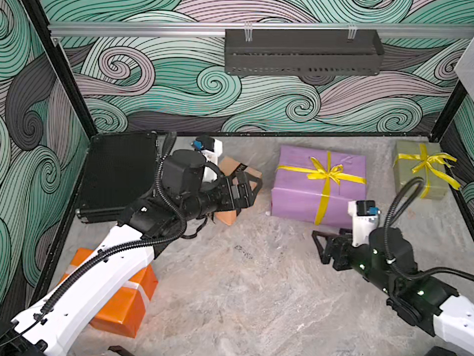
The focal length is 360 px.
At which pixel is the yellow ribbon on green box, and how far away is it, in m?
(430, 163), 1.062 m
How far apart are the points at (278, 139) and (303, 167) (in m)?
0.258
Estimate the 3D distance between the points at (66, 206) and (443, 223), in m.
1.110
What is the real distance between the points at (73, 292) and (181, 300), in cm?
46.5
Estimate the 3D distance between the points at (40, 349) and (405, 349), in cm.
74.0
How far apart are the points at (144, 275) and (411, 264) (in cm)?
55.5
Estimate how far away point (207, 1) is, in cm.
94.0
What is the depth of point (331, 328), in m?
0.839
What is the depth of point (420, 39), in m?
1.016
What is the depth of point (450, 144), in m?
1.199
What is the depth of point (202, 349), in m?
0.810
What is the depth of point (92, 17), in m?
0.963
